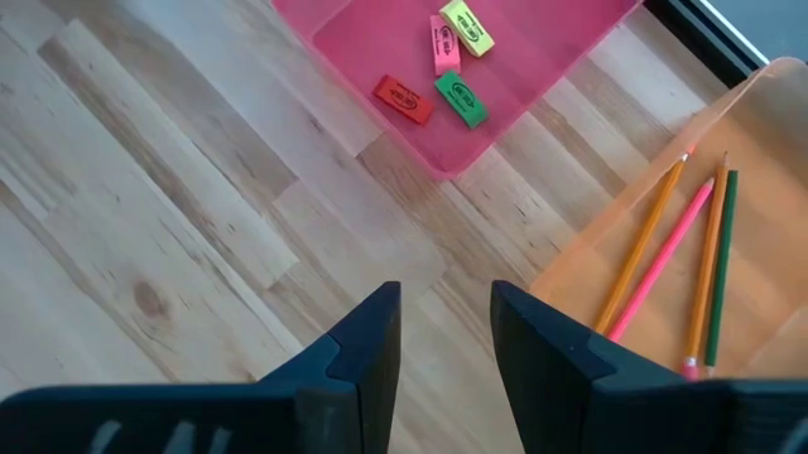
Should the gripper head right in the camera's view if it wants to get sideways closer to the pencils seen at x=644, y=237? yes
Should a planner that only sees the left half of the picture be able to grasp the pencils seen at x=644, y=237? no
